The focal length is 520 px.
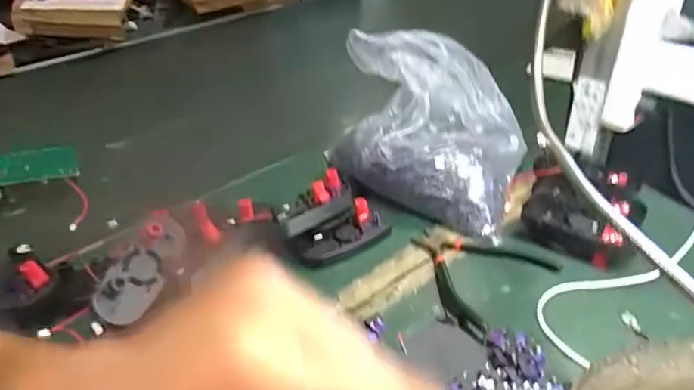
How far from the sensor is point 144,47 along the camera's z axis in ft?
5.016

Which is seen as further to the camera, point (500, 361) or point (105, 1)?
point (105, 1)

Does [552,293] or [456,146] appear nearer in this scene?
[552,293]

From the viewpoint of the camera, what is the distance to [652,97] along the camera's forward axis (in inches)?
21.61

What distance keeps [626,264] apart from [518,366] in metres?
0.170

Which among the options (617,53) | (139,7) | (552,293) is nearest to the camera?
(552,293)

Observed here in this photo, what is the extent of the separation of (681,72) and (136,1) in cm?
147.8

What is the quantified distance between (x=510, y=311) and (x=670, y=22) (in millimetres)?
333

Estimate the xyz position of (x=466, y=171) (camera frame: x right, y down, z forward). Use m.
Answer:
(0.135, -0.026, 0.586)

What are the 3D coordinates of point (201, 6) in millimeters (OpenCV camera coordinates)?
(-400, -518, 1425)

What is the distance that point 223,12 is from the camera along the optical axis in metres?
1.456

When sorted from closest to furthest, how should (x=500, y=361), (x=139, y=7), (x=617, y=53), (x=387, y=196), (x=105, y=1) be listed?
(x=500, y=361), (x=617, y=53), (x=387, y=196), (x=105, y=1), (x=139, y=7)

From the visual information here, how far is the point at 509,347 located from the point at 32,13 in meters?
1.286

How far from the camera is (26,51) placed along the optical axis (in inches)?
46.42

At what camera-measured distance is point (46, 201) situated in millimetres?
705

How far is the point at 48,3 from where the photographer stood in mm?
1261

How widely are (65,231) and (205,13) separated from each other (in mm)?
930

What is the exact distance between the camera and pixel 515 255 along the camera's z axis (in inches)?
21.08

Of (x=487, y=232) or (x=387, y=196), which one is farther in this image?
(x=387, y=196)

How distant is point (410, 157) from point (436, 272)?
143 mm

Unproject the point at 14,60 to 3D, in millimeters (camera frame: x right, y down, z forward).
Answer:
(-755, -307, 1179)

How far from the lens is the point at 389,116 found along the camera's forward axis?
65.2cm

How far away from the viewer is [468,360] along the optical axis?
0.434 m
